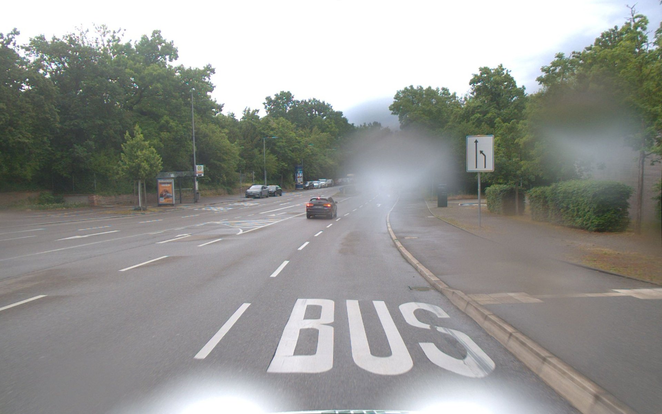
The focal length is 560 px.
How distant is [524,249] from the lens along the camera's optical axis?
52.5 ft

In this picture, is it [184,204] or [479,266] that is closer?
[479,266]

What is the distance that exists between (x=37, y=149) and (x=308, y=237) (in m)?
32.0

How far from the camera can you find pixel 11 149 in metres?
39.6

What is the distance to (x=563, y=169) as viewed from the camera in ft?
82.5

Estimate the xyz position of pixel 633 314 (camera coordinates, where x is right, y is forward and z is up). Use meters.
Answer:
(3.65, 6.84, -1.30)

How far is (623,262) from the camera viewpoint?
474 inches

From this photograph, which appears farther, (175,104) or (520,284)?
(175,104)

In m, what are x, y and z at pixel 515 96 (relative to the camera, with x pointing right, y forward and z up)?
(21.89, 67.80, 12.41)

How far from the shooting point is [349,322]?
23.7 ft

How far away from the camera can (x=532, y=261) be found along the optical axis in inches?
526

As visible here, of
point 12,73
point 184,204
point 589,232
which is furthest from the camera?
point 184,204

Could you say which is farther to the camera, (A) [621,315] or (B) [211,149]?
(B) [211,149]

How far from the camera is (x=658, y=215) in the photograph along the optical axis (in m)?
15.8

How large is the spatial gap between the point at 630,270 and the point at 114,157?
148 feet

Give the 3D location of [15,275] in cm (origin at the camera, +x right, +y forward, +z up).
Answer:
(-649, 1127, -138)

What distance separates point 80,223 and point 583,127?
25.2 metres

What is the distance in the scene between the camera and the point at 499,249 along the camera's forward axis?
1681 centimetres

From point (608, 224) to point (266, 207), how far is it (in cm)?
3575

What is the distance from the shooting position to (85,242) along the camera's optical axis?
18.9m

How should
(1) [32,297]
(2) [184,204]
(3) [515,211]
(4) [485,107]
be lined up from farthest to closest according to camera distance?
(4) [485,107]
(2) [184,204]
(3) [515,211]
(1) [32,297]

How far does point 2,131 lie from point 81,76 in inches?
412

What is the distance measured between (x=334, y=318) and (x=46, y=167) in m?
45.5
